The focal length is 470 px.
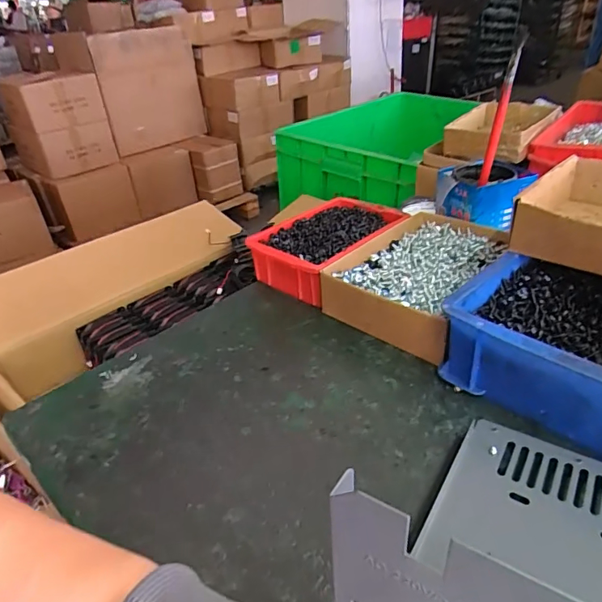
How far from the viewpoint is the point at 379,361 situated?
1.573 ft

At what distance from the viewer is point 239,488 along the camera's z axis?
0.362 meters

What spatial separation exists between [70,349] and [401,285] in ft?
1.960

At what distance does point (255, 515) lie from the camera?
34.3cm

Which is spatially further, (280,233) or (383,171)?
(383,171)

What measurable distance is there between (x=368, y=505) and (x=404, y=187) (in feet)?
3.104

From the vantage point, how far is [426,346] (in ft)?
1.514

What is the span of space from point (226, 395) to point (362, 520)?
328 millimetres

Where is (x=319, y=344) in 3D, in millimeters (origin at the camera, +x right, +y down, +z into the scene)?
(19, 46, 503)

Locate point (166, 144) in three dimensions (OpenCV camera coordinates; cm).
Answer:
(-71.2, -82.7, 248.5)

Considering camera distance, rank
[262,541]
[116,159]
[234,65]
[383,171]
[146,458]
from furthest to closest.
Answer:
[234,65] → [116,159] → [383,171] → [146,458] → [262,541]

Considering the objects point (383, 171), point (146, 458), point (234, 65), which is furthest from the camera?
point (234, 65)

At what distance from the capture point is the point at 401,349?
0.486m

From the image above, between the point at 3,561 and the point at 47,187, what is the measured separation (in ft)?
7.535

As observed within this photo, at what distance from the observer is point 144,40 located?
83.49 inches

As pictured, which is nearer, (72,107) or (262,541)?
(262,541)

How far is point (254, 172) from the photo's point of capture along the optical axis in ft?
9.203

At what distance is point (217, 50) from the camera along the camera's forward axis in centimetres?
242.6

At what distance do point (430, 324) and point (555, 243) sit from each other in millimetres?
141

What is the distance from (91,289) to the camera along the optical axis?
884 millimetres

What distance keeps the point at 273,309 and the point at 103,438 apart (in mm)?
241

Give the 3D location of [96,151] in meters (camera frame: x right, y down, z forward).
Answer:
(-0.986, -0.721, 2.270)

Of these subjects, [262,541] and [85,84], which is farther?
[85,84]
